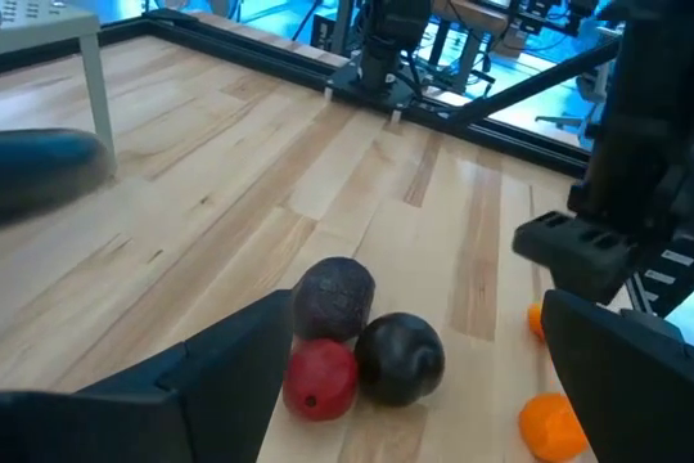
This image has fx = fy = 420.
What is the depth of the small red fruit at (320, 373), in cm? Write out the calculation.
Physical size: about 4.3 cm
Endpoints: (320, 340), (320, 419)
Size in the image = 419 - 340 = 79 px
Depth = focal length * physical size / size in the image = 420 * 4.3 / 79 = 22.9 cm
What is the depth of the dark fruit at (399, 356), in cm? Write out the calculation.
Physical size: about 5.5 cm
Endpoints: (392, 314), (407, 404)
Size in the image = sqrt((407 - 392)^2 + (404 - 314)^2) = 91 px
Depth = focal length * physical size / size in the image = 420 * 5.5 / 91 = 25.4 cm
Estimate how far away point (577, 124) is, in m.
2.948
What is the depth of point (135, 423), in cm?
4.8
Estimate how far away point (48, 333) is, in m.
0.255
